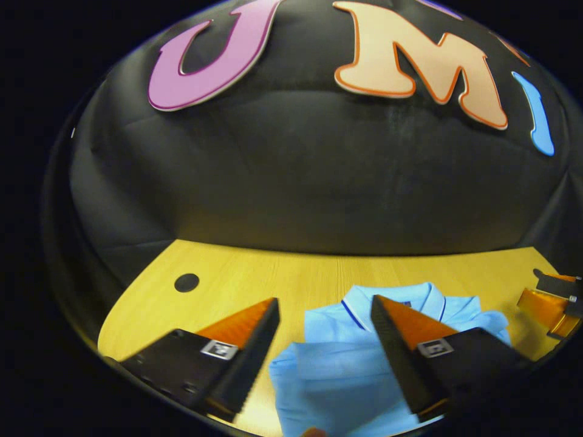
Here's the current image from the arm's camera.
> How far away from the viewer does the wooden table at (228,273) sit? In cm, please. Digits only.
33.3
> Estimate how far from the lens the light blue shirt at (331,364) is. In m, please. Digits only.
0.156
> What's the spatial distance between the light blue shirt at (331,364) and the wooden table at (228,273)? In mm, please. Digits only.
246
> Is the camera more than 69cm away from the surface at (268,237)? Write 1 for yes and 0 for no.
0
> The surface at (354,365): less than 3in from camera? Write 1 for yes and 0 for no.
0
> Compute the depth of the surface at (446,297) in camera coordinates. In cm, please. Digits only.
21.9
